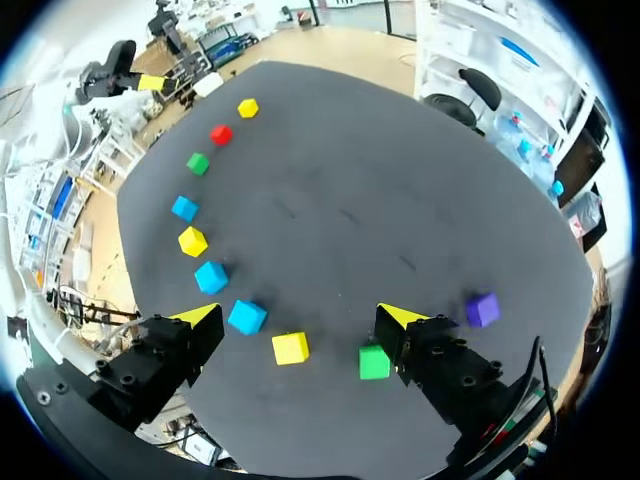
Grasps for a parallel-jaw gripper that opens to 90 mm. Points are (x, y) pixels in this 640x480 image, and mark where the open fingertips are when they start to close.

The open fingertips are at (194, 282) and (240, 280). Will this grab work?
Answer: Yes

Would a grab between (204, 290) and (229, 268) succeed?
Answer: Yes

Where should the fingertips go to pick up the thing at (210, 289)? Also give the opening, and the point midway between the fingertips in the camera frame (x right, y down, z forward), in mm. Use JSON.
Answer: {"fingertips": [[209, 301], [220, 257]], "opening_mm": 65, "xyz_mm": [-125, 66, 270]}

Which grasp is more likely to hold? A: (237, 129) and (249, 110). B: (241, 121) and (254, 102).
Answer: B

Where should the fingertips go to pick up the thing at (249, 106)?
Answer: [[237, 117], [262, 104]]

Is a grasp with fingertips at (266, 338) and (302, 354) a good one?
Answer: No

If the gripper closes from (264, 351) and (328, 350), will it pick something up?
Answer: Yes

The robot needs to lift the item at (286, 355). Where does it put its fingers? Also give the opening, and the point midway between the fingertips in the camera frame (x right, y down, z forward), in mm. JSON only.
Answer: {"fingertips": [[272, 352], [317, 339]], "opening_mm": 56, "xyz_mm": [-12, 130, 215]}

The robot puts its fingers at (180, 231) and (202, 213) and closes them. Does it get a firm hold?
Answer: No

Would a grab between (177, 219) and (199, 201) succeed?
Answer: Yes

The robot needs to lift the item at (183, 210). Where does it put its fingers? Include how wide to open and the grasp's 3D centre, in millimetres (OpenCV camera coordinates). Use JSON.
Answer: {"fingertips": [[187, 196], [189, 227]], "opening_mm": 71, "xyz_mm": [-206, -37, 332]}

